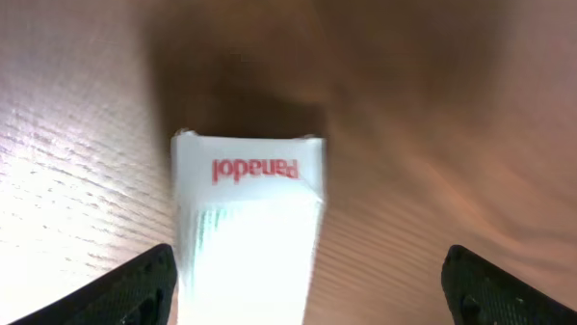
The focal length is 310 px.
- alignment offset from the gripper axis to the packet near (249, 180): 20 mm left, then 14 mm up
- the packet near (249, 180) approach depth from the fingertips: 25 mm
